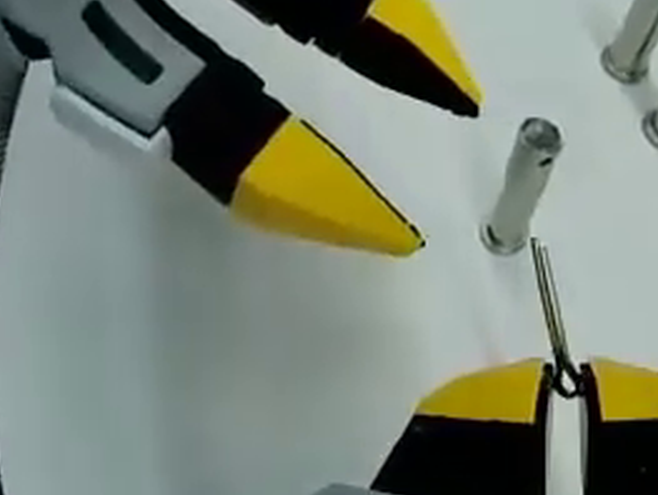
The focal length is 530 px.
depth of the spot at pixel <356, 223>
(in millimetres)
117 millimetres from the camera.
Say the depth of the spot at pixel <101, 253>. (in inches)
8.0 inches, roughly.
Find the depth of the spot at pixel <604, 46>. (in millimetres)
It's roughly 227 millimetres from the lens.
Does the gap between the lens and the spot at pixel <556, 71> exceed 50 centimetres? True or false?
False
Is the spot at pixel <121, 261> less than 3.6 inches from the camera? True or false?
False
